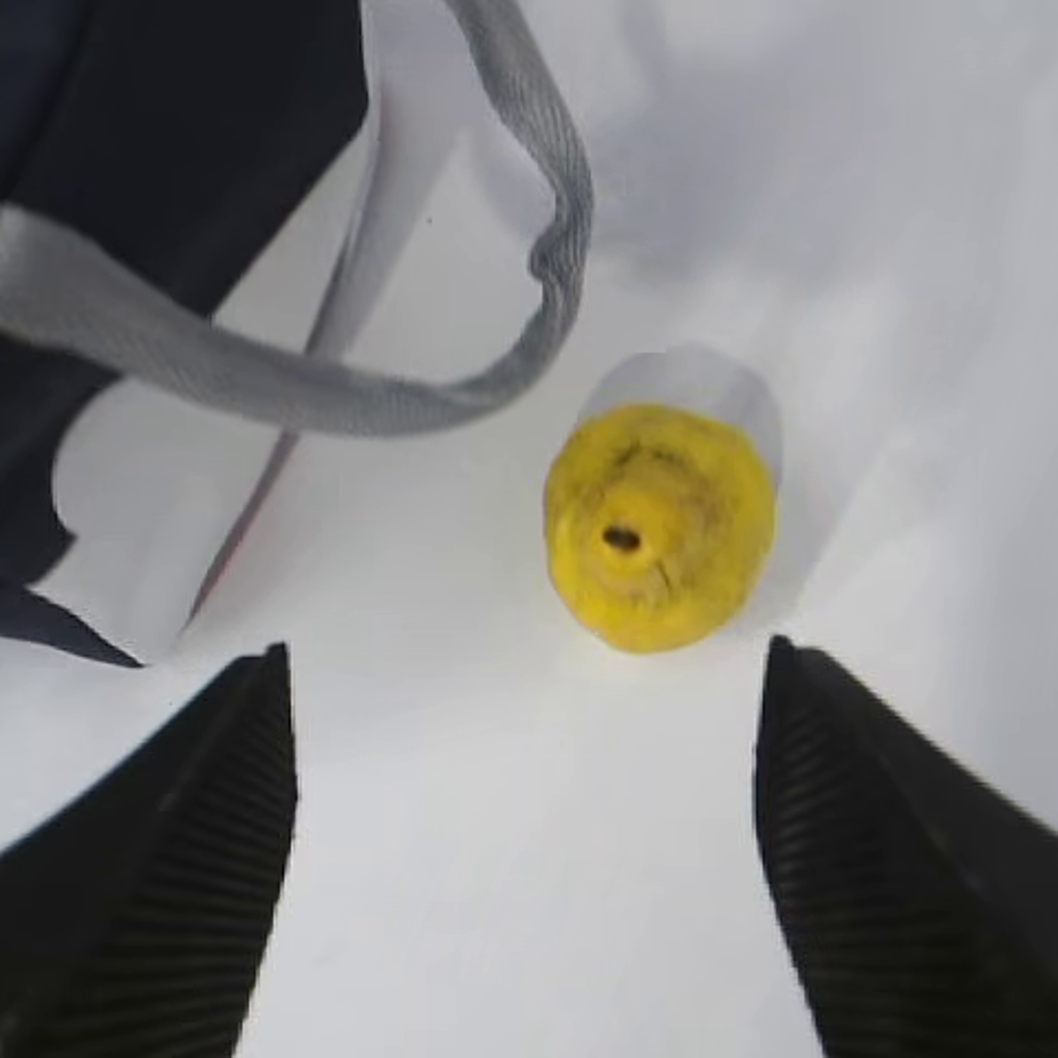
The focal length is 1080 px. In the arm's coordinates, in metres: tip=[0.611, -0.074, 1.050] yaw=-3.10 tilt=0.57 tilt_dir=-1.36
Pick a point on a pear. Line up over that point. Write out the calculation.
Pear: pixel (662, 521)
Going straight down, the gripper lands at: (582, 657)
Error right in the image: about 0.025 m
Error up in the image: about 0.038 m
Image right, in the arm's axes = (cos(yaw), sin(yaw)) = (cos(-3.10), sin(-3.10)) = (-0.999, -0.042)
Image up, in the arm's axes = (-sin(yaw), cos(yaw)) = (0.042, -0.999)
Move = error right * image right + error up * image up = 0.025 * (-0.999, -0.042) + 0.038 * (0.042, -0.999) = (-0.023, -0.039) m
Goal = tip + move = (0.611, -0.074) + (-0.023, -0.039) = (0.588, -0.113) m
Distance to move = sqrt((-0.023)^2 + (-0.039)^2) = 0.045 m
Lined up before the move (within 0.02 m)? 0.045 >= 0.02, so no
